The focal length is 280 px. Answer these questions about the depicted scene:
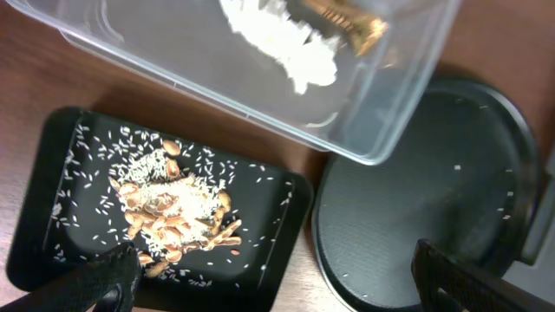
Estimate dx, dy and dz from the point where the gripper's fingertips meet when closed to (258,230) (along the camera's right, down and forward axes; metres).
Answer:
(-0.023, 0.058, 0.257)

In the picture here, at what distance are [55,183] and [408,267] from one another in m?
0.464

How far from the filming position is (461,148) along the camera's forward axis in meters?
0.402

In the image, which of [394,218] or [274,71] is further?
[394,218]

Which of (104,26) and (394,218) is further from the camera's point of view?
(394,218)

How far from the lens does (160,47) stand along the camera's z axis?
29.4cm

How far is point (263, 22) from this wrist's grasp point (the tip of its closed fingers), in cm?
24.2

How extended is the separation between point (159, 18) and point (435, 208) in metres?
0.433

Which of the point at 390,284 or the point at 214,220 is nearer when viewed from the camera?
the point at 214,220

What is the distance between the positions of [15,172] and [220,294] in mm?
261

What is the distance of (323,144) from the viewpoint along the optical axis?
24.4cm

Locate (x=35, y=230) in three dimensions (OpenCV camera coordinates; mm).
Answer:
(-249, 76, 286)

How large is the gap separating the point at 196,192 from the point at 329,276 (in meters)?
0.210

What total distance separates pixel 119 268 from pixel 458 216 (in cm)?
46.8

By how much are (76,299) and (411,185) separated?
40.3 cm

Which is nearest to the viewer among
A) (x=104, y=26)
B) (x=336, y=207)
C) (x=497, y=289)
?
(x=497, y=289)

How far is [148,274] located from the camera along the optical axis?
326 millimetres

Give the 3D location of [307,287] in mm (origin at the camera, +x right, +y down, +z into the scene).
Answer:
(40, 180, 387)

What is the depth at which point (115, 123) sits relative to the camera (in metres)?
0.295

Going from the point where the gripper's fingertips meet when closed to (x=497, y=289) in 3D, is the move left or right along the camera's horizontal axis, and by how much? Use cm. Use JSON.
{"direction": "right", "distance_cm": 5.0}

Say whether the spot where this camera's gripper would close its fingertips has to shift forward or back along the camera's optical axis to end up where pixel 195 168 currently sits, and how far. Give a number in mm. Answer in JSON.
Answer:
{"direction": "forward", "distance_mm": 226}

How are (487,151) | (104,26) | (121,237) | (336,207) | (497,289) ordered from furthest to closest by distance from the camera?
(487,151), (336,207), (121,237), (104,26), (497,289)

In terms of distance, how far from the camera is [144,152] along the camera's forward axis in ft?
1.003

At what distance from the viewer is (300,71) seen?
0.296 meters

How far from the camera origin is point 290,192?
0.354 meters

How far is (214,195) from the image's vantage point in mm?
331

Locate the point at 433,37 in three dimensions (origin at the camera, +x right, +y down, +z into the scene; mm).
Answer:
(142, -109, 255)
